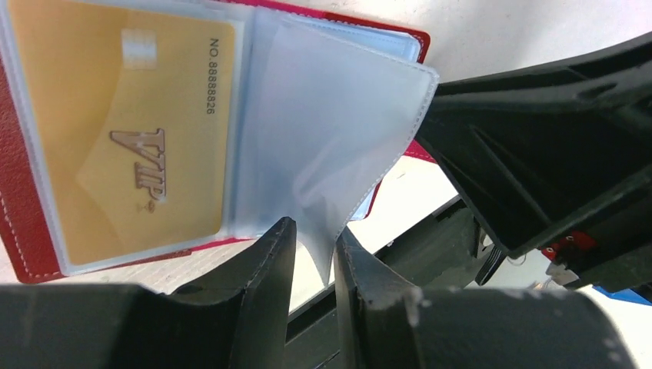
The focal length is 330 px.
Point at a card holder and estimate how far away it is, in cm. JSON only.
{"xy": [322, 109], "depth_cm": 12.0}
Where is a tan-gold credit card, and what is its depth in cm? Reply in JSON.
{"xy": [128, 69], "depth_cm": 9.6}
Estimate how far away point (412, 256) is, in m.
0.266
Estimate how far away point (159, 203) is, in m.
0.123
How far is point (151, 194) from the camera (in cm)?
12.0
